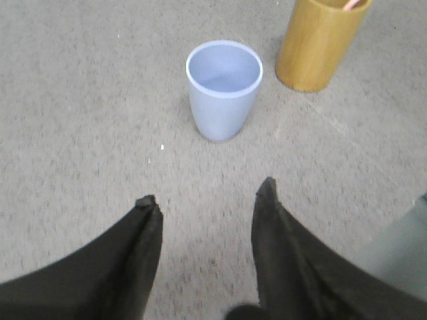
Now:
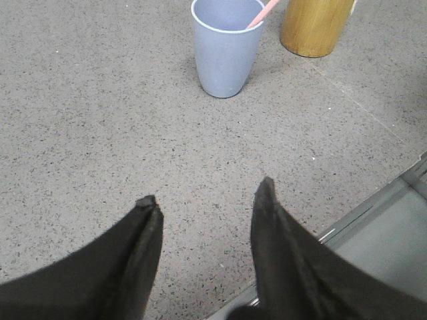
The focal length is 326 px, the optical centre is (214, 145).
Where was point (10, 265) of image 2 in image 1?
out of view
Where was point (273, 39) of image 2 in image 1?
[268, 72]
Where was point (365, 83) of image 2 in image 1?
[361, 120]
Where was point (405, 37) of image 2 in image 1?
[403, 64]
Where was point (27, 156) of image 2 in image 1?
[23, 216]
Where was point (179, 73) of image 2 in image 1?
[173, 114]
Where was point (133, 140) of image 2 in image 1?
[128, 193]
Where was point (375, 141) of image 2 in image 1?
[371, 186]
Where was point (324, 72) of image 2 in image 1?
[320, 109]
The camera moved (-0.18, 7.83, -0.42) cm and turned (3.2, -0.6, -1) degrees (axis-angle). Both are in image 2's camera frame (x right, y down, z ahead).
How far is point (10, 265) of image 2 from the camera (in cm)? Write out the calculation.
In image 1: out of view, so can't triangulate
Depth ≈ 28.2 cm
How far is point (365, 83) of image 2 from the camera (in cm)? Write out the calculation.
In image 1: (361, 120)
Lens distortion: small
With the camera's turn undone = (361, 120) rotated by (-3.2, 0.6, 1) degrees = (365, 141)
Parallax in y = 141 - 83 = 58 px
Pixels from centre = 141 - 145 = -4 px
Depth = (focal length × move down - pixels from centre × move ahead) / parallax = (326 × 7.83 - (-4) × (-0.42)) / 58 = (2552.58 - 1.68) / 58 = 2550.9 / 58 = 44.0 cm
